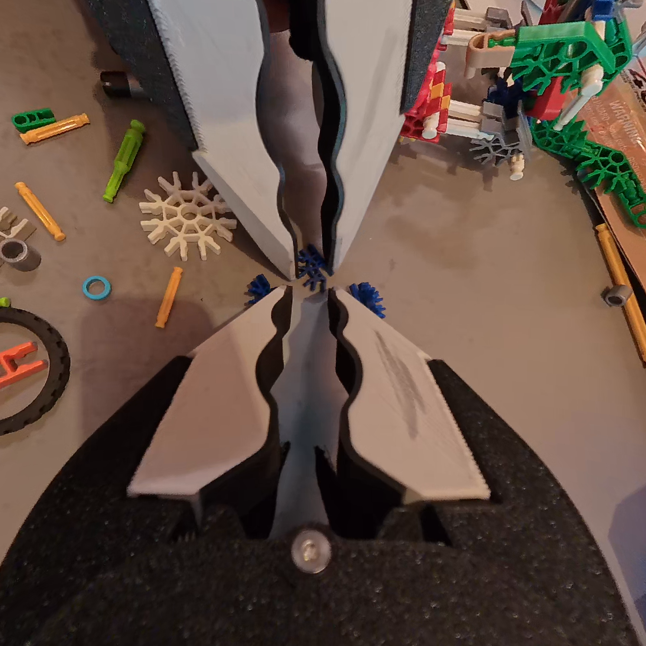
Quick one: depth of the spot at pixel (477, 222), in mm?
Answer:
191 mm
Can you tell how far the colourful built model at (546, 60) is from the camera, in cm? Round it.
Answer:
13 cm
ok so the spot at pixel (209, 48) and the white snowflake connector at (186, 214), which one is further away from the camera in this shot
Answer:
the white snowflake connector at (186, 214)
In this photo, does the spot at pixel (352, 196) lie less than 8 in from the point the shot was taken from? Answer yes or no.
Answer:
yes
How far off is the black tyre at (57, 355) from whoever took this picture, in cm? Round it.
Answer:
12 cm
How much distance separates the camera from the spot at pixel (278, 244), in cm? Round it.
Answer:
13 cm
